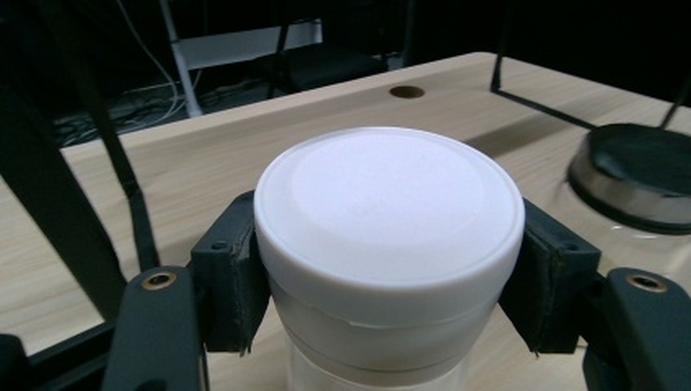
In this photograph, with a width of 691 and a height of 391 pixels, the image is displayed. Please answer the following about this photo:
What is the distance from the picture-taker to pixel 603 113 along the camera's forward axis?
1.408 ft

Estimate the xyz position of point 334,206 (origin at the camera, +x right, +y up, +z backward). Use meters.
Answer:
(-0.002, -0.002, -0.063)

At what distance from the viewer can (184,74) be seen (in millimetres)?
1783

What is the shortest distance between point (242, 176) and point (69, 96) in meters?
2.046

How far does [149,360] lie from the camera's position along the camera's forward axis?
0.047 meters

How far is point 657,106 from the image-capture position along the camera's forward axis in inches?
17.35

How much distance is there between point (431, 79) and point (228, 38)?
5.233 ft

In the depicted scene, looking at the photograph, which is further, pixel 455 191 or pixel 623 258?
pixel 623 258

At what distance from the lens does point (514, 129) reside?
399 mm

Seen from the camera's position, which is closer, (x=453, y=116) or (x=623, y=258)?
(x=623, y=258)

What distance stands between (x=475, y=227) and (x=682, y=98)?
0.396m

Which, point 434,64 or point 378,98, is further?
point 434,64

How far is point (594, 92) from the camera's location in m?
0.483

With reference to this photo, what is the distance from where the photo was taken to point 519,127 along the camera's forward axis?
15.87 inches

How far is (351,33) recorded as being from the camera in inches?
71.08

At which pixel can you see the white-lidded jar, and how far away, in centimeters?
(390, 237), 5.7 centimeters

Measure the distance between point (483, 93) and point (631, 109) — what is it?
0.580ft

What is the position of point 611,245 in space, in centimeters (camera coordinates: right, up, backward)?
(11.8, -2.2, -15.5)
